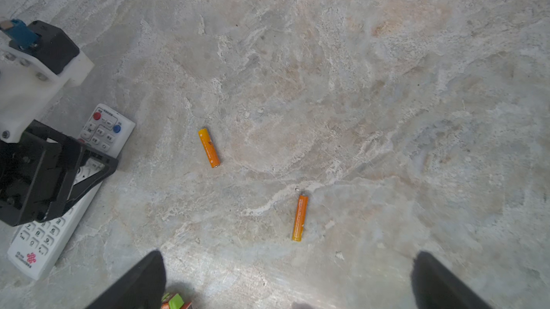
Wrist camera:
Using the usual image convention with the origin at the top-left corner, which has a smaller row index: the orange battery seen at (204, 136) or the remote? the orange battery
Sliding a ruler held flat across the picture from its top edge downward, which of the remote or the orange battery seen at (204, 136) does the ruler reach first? the orange battery
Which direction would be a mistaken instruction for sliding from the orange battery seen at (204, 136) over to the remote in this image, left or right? right
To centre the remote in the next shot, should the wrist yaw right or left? left
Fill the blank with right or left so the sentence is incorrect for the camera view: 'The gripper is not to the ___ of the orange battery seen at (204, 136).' right
